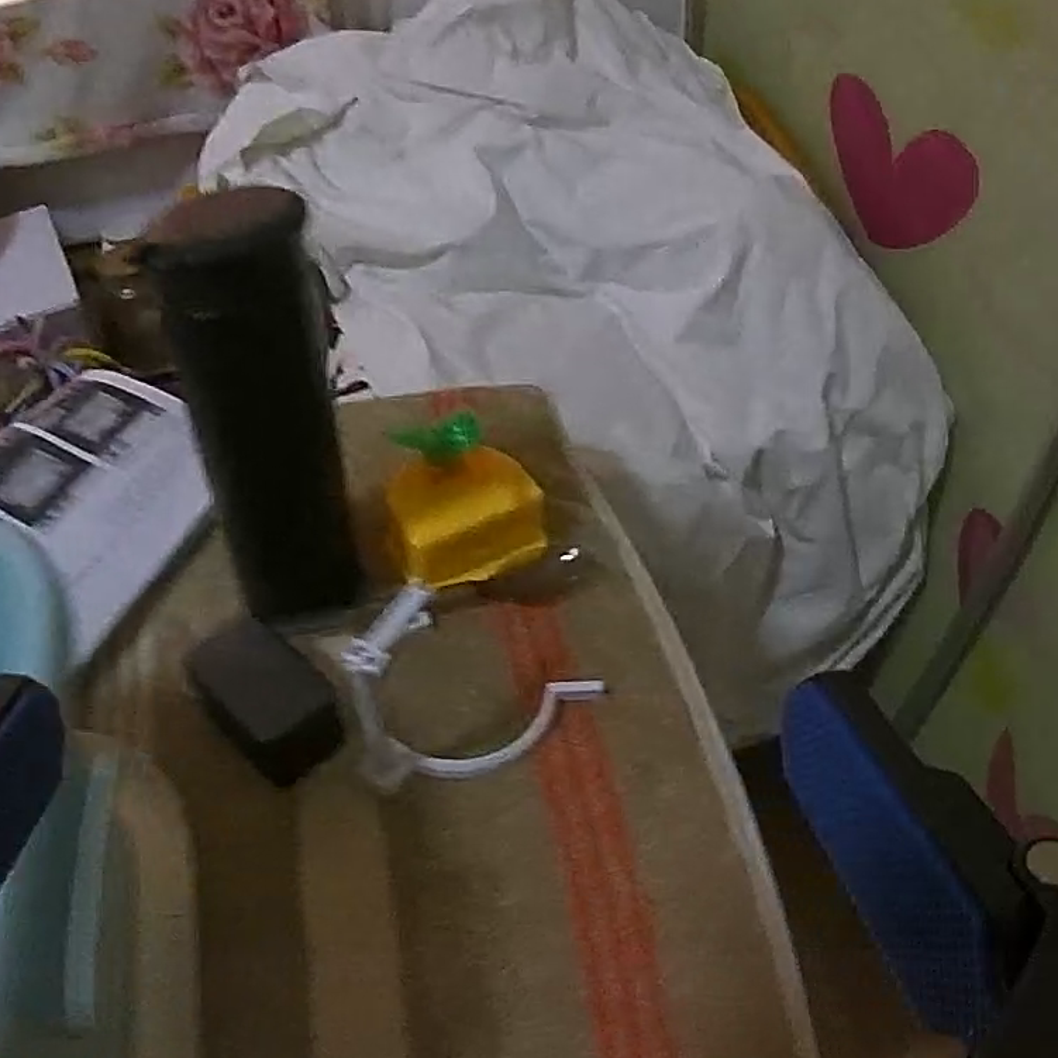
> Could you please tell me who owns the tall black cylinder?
I'm afraid the photo can't tell me who owns it.
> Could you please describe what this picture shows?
A gripper's blue-padded fingers frame a brown surface with an orange stripe, holding a tall black cylinder, a small dark block, a yellow object with a green top and a white curved piece, with crumpled white fabric and a heart-patterned wall behind.
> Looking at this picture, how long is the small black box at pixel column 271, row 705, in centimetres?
7.4
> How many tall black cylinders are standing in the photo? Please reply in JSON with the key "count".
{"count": 1}
